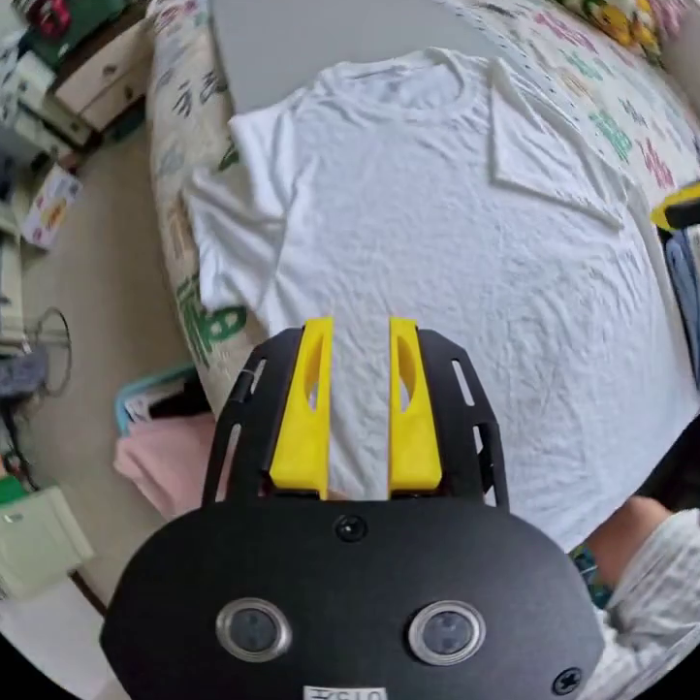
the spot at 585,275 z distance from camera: 276 millimeters.
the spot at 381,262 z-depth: 295 millimeters.
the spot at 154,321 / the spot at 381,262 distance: 1033 millimeters.
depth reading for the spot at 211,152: 333 millimeters.
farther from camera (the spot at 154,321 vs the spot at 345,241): The spot at 154,321.
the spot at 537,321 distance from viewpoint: 284 millimeters.
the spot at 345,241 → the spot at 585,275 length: 329 millimeters.
